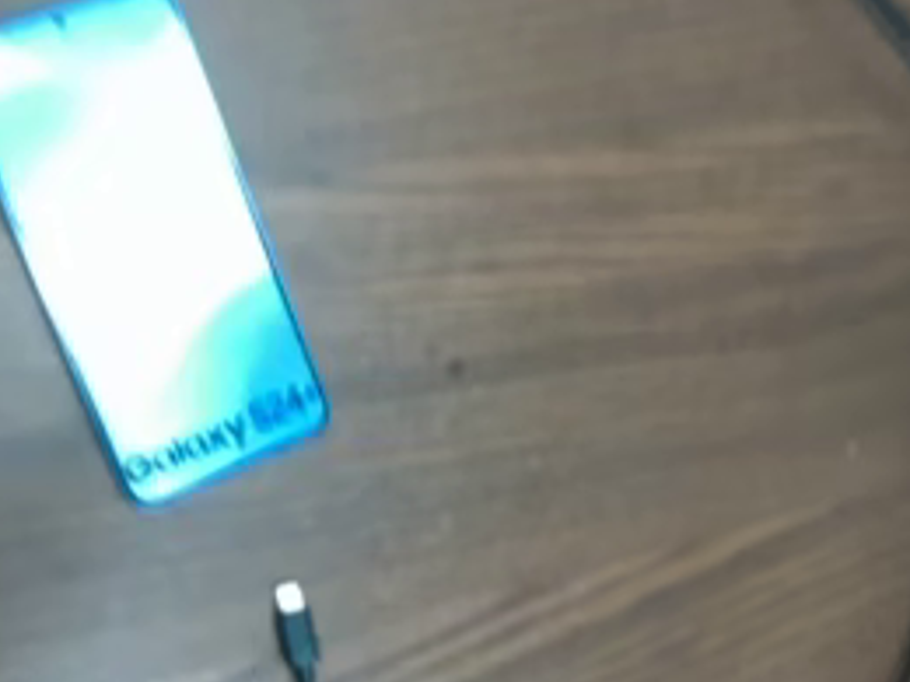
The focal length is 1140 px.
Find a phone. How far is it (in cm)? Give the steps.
Position in the image: (85, 92)
Edges: (52, 9), (228, 470)
Size in pixels = √((228 - 52)² + (470 - 9)²) = 493 px
Actual size ≈ 15.7 cm
Distance from the camera = focal length × actual size / size in pixels = 1140 × 15.7 / 493 = 36.3 cm
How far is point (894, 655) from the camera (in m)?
0.51
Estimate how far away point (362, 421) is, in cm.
40.9
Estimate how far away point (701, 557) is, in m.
0.47
